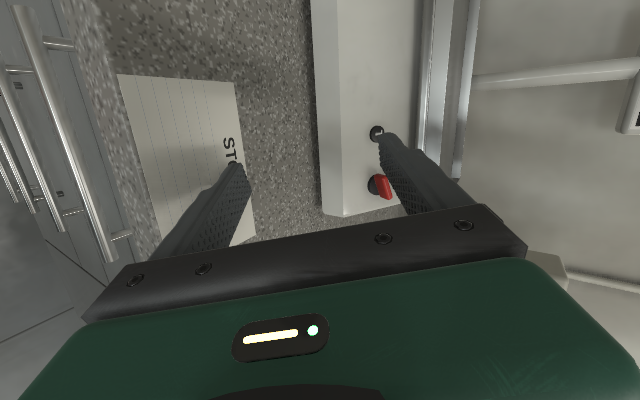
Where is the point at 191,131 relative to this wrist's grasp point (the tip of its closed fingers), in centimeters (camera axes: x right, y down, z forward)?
(-8.0, -2.1, -0.9)

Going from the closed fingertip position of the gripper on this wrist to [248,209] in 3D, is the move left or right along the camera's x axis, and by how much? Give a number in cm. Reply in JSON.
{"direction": "left", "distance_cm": 5.6}

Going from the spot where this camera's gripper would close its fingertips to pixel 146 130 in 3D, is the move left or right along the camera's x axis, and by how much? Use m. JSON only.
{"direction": "left", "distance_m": 0.096}

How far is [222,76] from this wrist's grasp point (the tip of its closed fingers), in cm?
9.2

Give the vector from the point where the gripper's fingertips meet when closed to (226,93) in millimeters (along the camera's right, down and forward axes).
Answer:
(-63, -54, 9)

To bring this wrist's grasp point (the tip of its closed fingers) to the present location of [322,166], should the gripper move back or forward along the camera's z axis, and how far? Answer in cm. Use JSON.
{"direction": "forward", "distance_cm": 10.3}

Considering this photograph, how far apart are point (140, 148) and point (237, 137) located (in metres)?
0.070

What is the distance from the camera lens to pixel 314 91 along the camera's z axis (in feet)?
0.929

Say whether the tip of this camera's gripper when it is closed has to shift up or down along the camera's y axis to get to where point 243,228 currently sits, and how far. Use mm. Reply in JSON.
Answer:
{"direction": "down", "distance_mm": 50}

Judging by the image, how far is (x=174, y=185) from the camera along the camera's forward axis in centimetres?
17.0

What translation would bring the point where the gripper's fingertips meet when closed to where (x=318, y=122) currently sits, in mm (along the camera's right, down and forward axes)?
(4, -56, 90)

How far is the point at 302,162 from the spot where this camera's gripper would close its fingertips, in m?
0.100

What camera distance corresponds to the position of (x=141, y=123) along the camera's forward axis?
15.0 cm

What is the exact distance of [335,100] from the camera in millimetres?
256

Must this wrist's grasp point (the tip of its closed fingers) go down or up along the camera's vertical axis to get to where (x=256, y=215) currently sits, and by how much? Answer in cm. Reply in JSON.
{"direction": "down", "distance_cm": 3.9}

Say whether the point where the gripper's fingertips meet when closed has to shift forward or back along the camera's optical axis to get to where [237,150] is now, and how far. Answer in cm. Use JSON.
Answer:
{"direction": "forward", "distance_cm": 2.4}

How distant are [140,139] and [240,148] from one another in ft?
0.236

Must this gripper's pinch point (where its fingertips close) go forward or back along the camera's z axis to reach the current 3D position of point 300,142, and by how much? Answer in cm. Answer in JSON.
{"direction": "forward", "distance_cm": 9.0}

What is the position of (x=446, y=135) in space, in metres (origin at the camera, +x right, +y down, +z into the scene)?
(0.194, -0.099, 0.399)

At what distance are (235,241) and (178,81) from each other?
0.123 m
